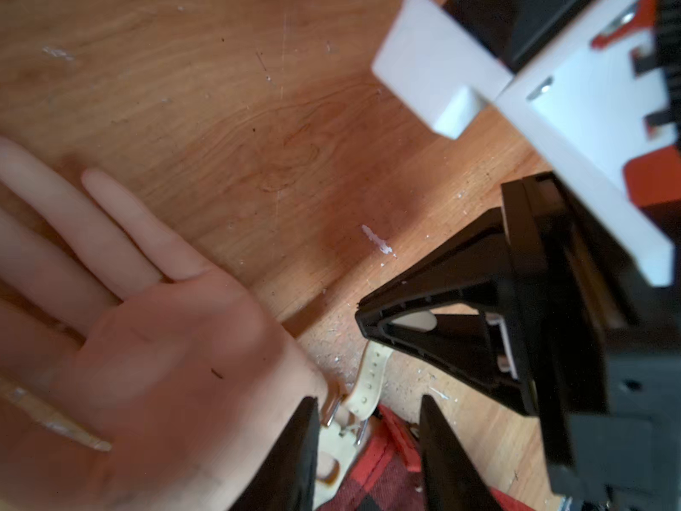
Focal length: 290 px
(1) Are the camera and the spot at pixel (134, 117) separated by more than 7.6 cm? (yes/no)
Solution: yes
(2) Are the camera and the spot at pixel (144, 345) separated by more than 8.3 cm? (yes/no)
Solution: yes
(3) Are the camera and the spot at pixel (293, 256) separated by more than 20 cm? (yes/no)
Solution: no
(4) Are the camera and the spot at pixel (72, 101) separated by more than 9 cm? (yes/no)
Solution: yes
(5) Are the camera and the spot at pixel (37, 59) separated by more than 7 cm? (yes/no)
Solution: yes
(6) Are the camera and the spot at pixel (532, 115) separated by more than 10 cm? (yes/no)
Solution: no
